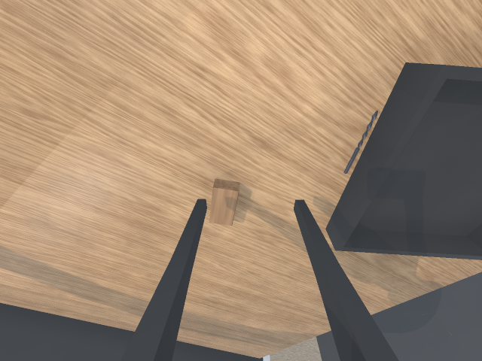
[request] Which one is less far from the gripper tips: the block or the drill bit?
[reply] The block.
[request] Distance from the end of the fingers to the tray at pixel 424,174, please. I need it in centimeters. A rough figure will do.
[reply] Approx. 17 cm.
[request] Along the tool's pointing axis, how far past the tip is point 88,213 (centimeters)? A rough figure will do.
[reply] Approx. 4 cm.
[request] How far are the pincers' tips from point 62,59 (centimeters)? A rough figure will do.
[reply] Approx. 18 cm.
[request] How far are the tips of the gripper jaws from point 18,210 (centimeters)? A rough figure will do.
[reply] Approx. 29 cm.
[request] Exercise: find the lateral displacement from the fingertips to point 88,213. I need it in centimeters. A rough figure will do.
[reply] 19 cm left.
